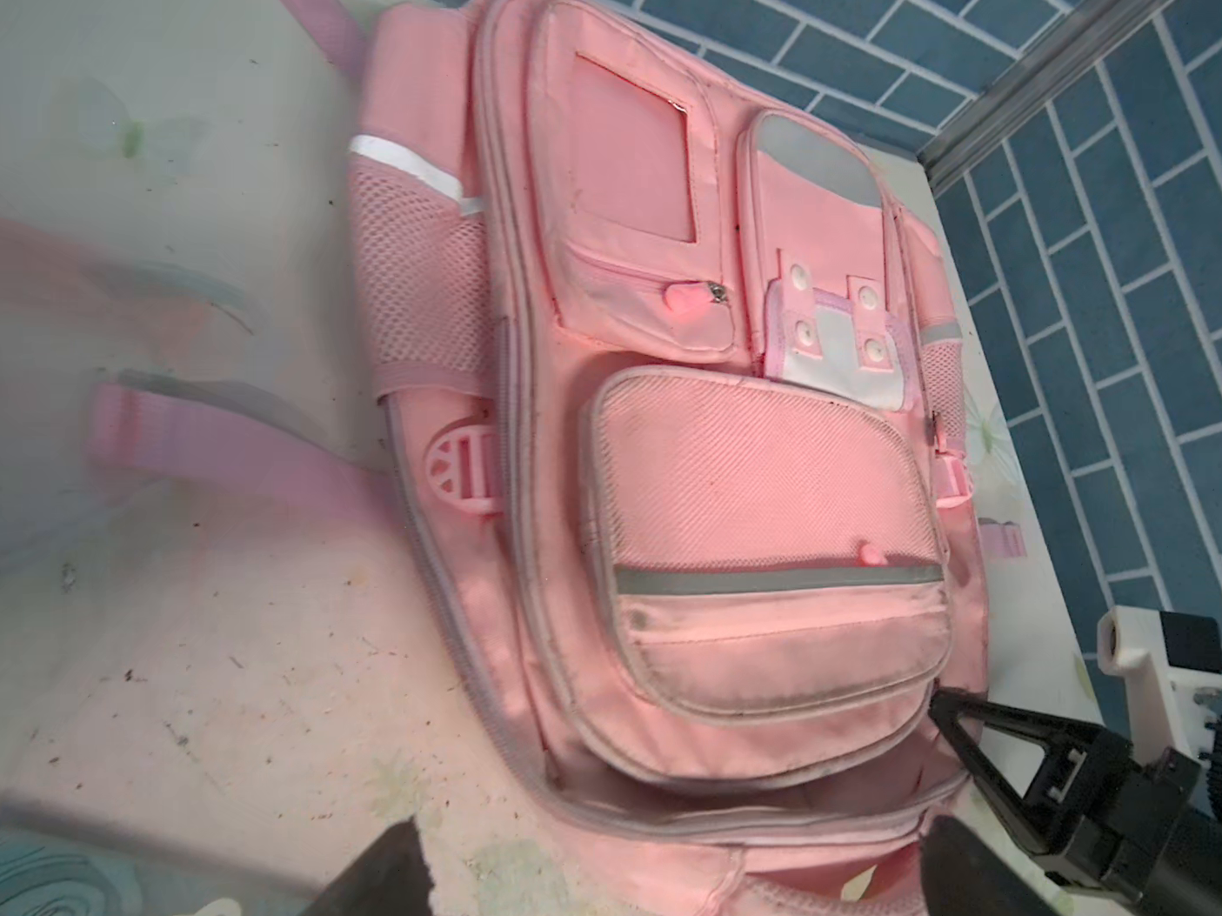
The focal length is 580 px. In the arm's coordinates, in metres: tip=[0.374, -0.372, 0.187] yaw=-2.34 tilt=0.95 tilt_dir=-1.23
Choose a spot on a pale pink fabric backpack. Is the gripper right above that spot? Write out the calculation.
Pale pink fabric backpack: pixel (664, 341)
Where the gripper would land: (444, 762)
Gap right in the image: about 0.055 m
Gap up in the image: about 0.159 m
Image right, in the arm's axes = (cos(yaw), sin(yaw)) = (cos(-2.34), sin(-2.34)) = (-0.696, -0.718)
Image up, in the arm's axes = (-sin(yaw), cos(yaw)) = (0.718, -0.696)
Move = gap right * image right + gap up * image up = 0.055 * (-0.696, -0.718) + 0.159 * (0.718, -0.696) = (0.076, -0.150) m
New position = tip + move = (0.374, -0.372) + (0.076, -0.150) = (0.450, -0.522) m
Length of the move = sqrt(0.076^2 + (-0.150)^2) = 0.168 m
Lined up (within 0.02 m)? 0.168 >= 0.02, so no
